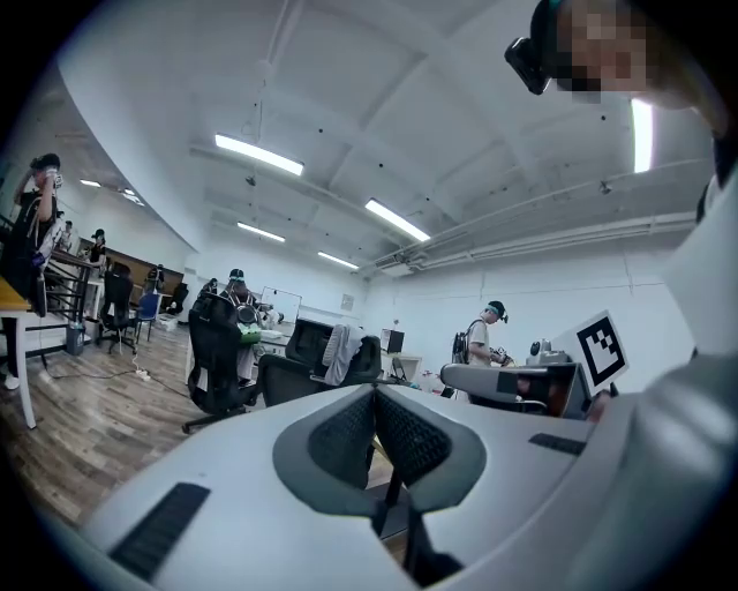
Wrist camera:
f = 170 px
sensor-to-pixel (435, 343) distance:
12 feet
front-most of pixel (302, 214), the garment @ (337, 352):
the garment @ (337, 352)
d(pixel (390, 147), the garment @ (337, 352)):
10 feet
